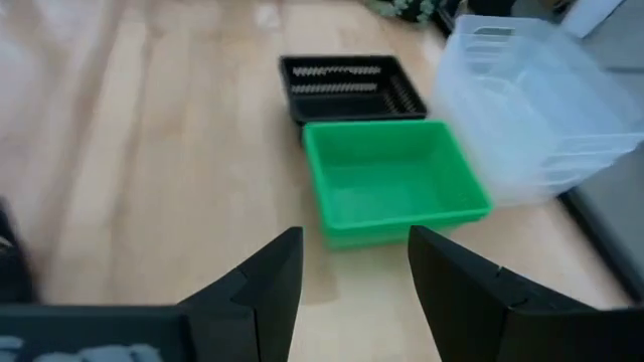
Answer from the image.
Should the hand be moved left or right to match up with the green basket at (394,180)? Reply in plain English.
Hmm, right.

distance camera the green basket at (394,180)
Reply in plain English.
It's roughly 36.7 cm from the lens.

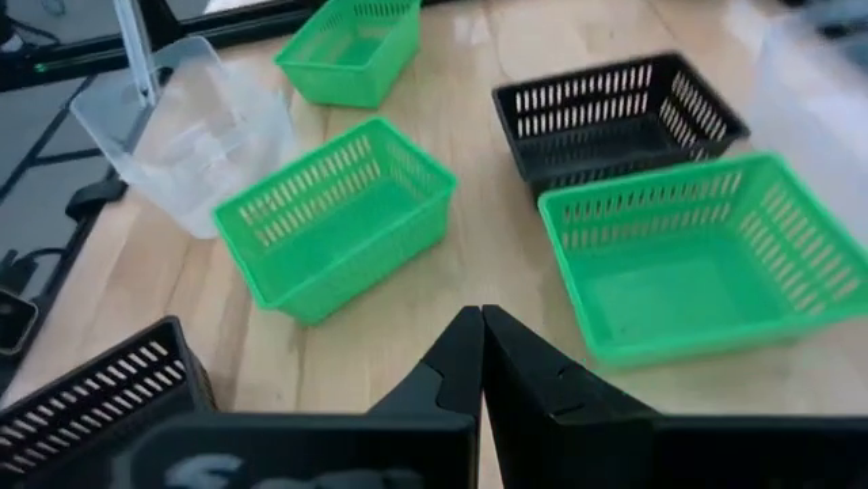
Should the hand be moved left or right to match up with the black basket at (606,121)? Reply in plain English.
Hmm, right.

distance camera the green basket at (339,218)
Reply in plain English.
It's roughly 37.1 cm from the lens.

